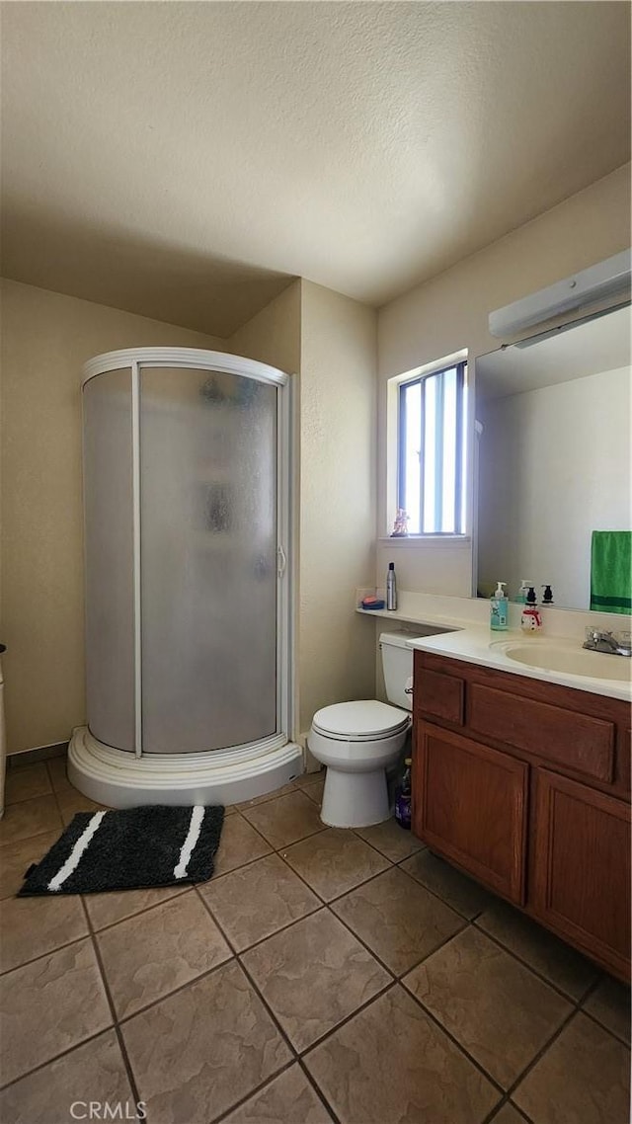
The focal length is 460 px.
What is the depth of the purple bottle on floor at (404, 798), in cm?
194.3
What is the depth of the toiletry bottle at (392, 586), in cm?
245.7
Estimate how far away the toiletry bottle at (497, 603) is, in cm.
189.6
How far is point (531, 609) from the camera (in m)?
1.814
